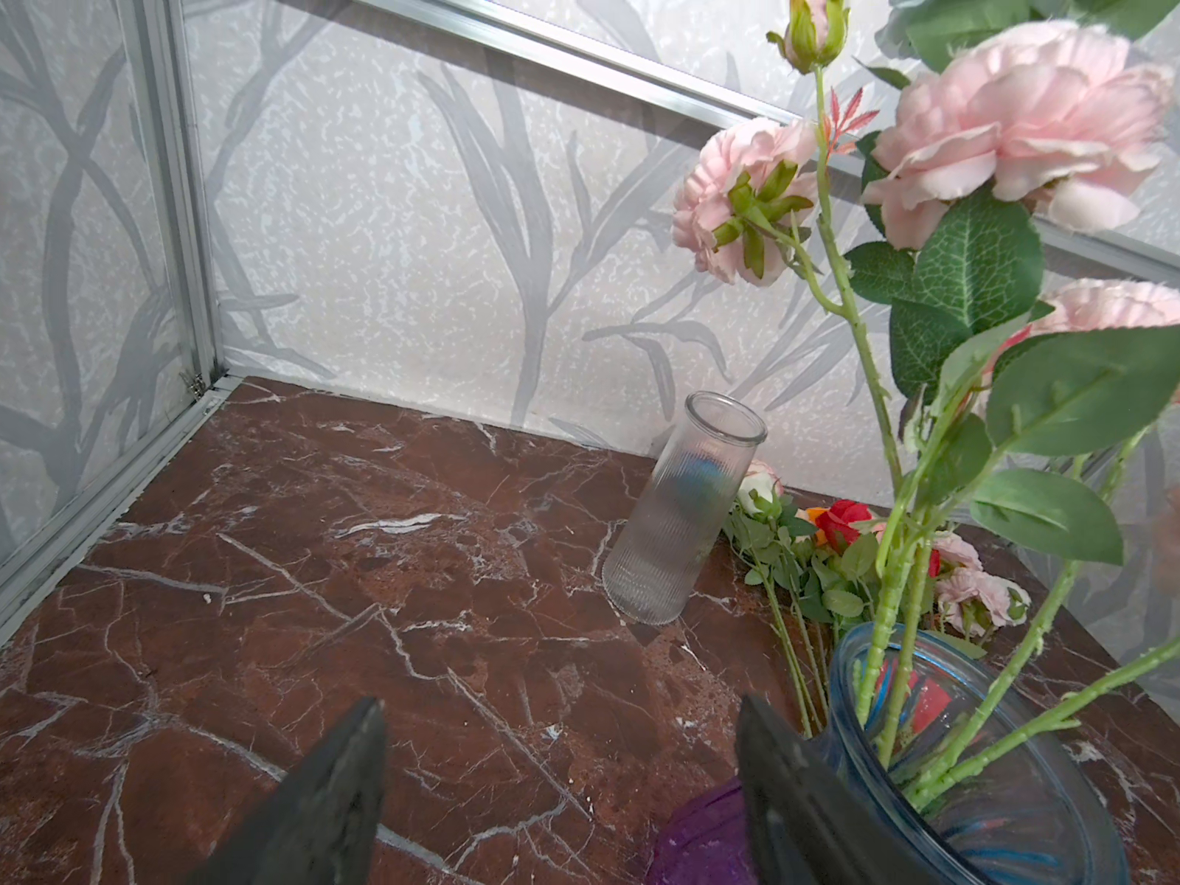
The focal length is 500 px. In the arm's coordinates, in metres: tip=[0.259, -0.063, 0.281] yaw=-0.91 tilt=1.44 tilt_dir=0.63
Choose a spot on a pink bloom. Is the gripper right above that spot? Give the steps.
Pink bloom: pixel (1041, 112)
Where the gripper would land: below the picture
Error right in the picture ≈ 0.116 m
Error up in the picture ≈ 0.125 m
Picture right, in the arm's axes = (cos(yaw), sin(yaw)) = (cos(-0.91), sin(-0.91)) = (0.614, -0.790)
Picture up, in the arm's axes = (-sin(yaw), cos(yaw)) = (0.790, 0.614)
Move = error right × picture right + error up × picture up = 0.116 × (0.614, -0.790) + 0.125 × (0.790, 0.614) = (0.170, -0.015) m
Target = tip + move = (0.259, -0.063) + (0.170, -0.015) = (0.429, -0.078) m
Distance to move = √(0.170² + (-0.015)²) = 0.171 m
Lined up (within 0.02 m)? 0.171 ≥ 0.02, so no
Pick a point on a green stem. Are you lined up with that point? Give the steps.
Green stem: pixel (972, 769)
Where the gripper would land: below the picture
Error right in the picture ≈ 0.202 m
Error up in the picture ≈ 0.048 m
Picture right, in the arm's axes = (cos(yaw), sin(yaw)) = (cos(-0.91), sin(-0.91)) = (0.614, -0.790)
Picture up, in the arm's axes = (-sin(yaw), cos(yaw)) = (0.790, 0.614)
Move = error right × picture right + error up × picture up = 0.202 × (0.614, -0.790) + 0.048 × (0.790, 0.614) = (0.162, -0.130) m
Target = tip + move = (0.259, -0.063) + (0.162, -0.130) = (0.421, -0.193) m
Distance to move = √(0.162² + (-0.130)²) = 0.208 m
Lined up (within 0.02 m)? 0.208 ≥ 0.02, so no
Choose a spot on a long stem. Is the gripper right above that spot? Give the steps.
Long stem: pixel (898, 692)
Where the gripper would land: below the picture
Error right in the picture ≈ 0.178 m
Error up in the picture ≈ 0.073 m
Picture right, in the arm's axes = (cos(yaw), sin(yaw)) = (cos(-0.91), sin(-0.91)) = (0.614, -0.790)
Picture up, in the arm's axes = (-sin(yaw), cos(yaw)) = (0.790, 0.614)
Move = error right × picture right + error up × picture up = 0.178 × (0.614, -0.790) + 0.073 × (0.790, 0.614) = (0.167, -0.096) m
Target = tip + move = (0.259, -0.063) + (0.167, -0.096) = (0.426, -0.159) m
Distance to move = √(0.167² + (-0.096)²) = 0.193 m
Lined up (within 0.02 m)? 0.193 ≥ 0.02, so no
